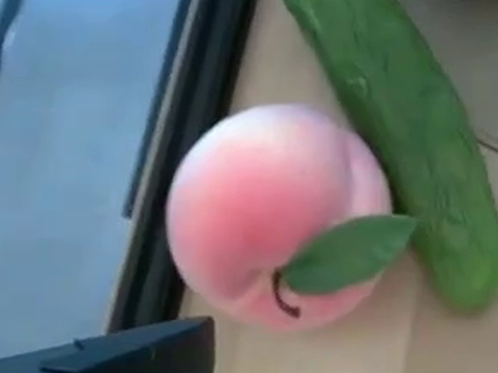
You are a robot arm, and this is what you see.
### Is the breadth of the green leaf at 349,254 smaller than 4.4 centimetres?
Yes.

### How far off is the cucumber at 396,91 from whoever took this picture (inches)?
Somewhere near 8.1 inches.

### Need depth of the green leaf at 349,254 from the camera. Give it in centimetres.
Looks like 16.6 centimetres.

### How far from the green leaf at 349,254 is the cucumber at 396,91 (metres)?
About 0.074 metres, straight-line.

